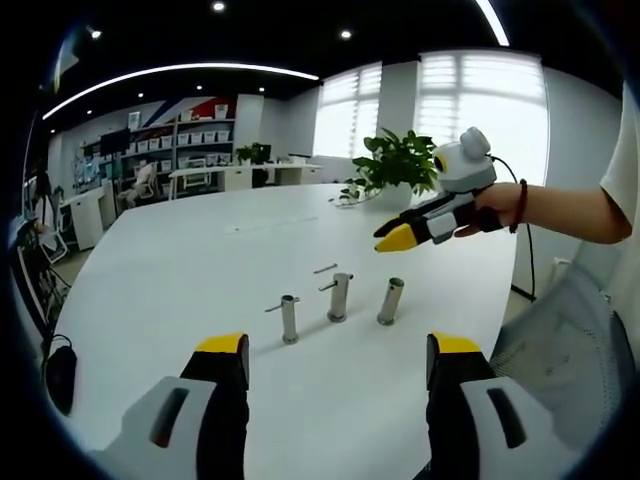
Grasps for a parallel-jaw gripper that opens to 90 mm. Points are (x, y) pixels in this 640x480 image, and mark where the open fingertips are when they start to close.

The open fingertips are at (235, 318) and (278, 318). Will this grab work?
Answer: No

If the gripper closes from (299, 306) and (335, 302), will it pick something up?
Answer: No

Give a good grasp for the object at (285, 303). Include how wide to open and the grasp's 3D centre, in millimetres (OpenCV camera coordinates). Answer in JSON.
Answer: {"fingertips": [[269, 315], [302, 326]], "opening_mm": 41, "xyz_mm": [-53, 83, 213]}

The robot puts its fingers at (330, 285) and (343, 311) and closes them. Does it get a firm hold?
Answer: Yes

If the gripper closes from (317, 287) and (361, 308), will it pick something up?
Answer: Yes

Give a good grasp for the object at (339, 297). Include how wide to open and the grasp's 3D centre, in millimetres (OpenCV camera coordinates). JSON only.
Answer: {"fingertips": [[327, 292], [347, 304]], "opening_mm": 31, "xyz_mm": [3, 68, 257]}

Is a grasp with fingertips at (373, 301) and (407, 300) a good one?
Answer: Yes

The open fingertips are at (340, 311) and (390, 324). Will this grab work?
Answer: No

